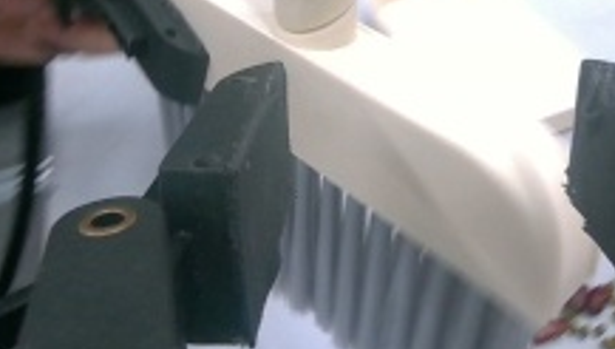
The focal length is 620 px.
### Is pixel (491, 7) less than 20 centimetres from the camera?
No

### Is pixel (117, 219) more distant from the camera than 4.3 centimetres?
Yes

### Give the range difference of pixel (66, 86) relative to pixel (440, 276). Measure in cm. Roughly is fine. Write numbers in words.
Twenty-seven centimetres

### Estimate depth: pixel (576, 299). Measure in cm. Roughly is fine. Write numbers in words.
Twenty-five centimetres

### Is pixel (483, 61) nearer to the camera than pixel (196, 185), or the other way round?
Pixel (196, 185)

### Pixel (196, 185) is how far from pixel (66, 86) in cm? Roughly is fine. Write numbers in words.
Thirty-eight centimetres

